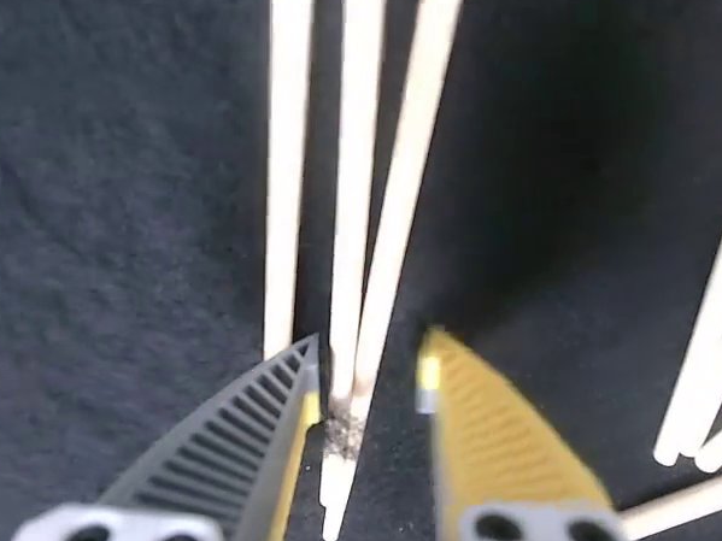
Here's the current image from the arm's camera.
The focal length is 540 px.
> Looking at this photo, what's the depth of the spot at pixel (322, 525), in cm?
17.6 cm
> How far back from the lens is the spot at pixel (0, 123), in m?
0.109 m
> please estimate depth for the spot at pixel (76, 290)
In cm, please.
12.9 cm
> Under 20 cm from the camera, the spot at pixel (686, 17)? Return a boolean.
true
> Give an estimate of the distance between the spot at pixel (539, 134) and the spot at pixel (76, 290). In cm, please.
11.1 cm
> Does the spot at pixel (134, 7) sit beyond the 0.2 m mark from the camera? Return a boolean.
false
